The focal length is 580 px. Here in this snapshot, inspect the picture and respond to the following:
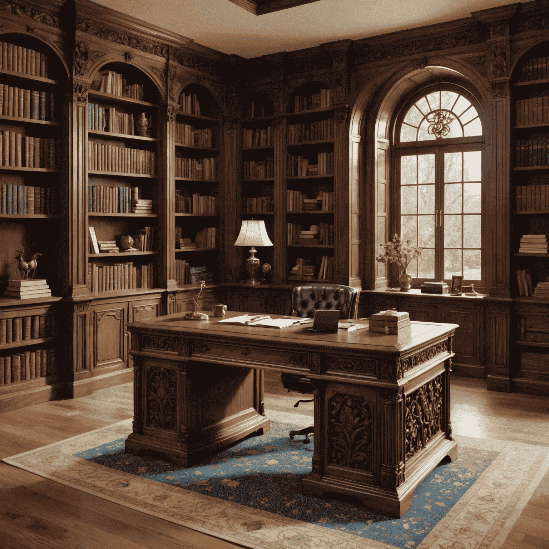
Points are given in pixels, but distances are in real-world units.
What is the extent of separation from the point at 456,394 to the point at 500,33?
130 inches

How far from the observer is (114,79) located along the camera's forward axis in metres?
5.63

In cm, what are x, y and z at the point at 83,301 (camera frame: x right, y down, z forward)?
(-172, 25, 522)

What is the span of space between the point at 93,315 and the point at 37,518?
274 cm

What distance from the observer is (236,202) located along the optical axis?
6844 millimetres

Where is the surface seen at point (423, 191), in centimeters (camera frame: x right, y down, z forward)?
(166, -92, 646)

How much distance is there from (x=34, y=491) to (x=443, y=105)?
5385 mm

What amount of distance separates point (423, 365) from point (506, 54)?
3509 millimetres

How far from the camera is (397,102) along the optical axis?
6.50 metres

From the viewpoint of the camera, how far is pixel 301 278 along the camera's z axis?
257 inches

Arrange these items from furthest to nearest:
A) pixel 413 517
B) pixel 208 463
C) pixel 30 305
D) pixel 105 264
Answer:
pixel 105 264 > pixel 30 305 > pixel 208 463 > pixel 413 517

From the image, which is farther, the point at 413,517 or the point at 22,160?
the point at 22,160

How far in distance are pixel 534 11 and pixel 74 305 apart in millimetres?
4836

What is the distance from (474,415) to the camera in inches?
180

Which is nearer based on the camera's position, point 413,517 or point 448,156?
point 413,517

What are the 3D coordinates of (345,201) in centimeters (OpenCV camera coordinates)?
(75, -78, 615)

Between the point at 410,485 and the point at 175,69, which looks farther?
the point at 175,69

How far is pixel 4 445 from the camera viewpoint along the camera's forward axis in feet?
12.7

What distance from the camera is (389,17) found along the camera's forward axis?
5461 millimetres

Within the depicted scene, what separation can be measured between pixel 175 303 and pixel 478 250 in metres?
3.27

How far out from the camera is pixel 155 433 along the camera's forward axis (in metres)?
3.68

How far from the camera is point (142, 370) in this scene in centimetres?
375

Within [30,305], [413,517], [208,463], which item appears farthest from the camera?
[30,305]
